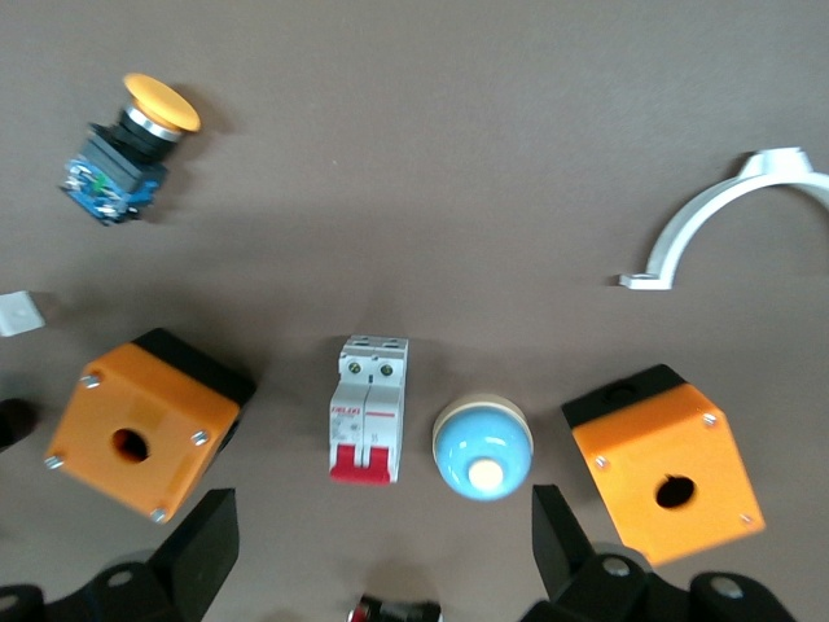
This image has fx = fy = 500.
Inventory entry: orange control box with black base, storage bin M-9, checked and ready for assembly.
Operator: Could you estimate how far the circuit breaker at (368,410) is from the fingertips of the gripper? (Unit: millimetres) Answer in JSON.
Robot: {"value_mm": 96}
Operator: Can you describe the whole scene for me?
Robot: Several electrical parts are spread out on a plain grey-brown surface, including two orange and black boxes with round holes, a white breaker with red switches, and a blue dome-shaped item. A yellow-capped push button lies at the upper left, and a curved white bracket-like piece is at the right. Black gripper fingers reach in from the bottom, and a few other objects are cut off at the edges.
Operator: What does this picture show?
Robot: It shows a gripper's view of assorted electrical components lying apart on a plain grey-brown surface.
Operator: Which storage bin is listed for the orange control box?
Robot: The listed storage bin is M-9.
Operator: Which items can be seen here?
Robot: There are two orange and black boxes, a white breaker with red switches, a blue dome-shaped item, a yellow-capped button, a curved white piece, a small white piece, some partly visible dark objects and black gripper fingers.
